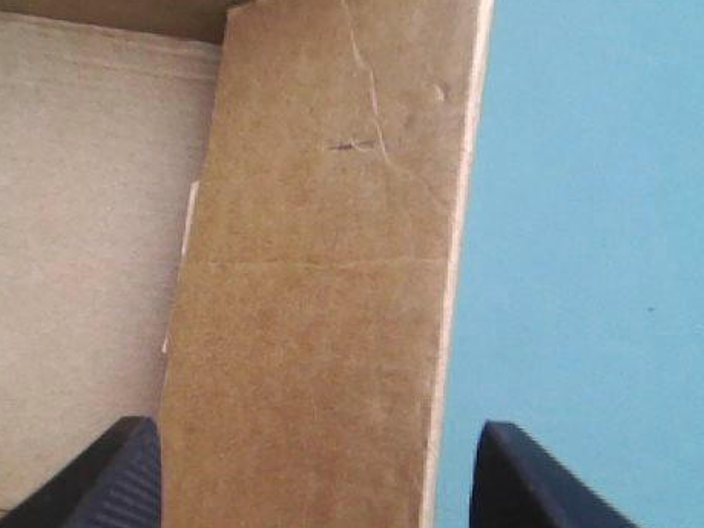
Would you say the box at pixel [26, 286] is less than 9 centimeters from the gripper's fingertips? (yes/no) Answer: No
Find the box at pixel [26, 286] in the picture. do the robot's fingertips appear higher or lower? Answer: Lower
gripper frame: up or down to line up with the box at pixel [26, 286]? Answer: Down
